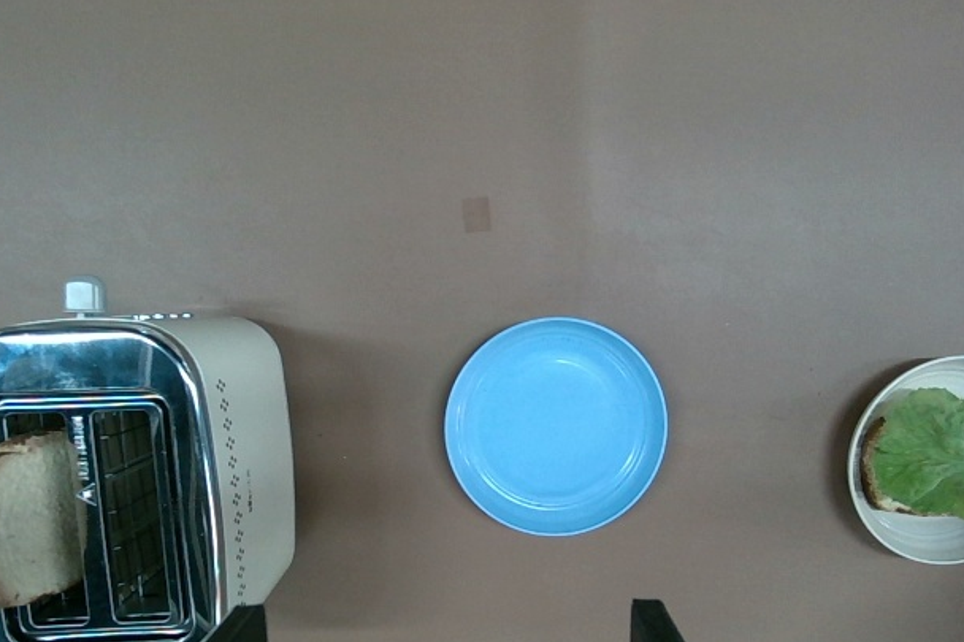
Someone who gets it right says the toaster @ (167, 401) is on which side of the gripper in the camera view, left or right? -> left
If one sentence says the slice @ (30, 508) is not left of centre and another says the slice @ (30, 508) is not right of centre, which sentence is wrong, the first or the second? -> the first
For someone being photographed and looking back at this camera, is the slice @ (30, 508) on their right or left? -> right
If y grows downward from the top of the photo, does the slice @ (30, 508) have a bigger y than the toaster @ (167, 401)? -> yes
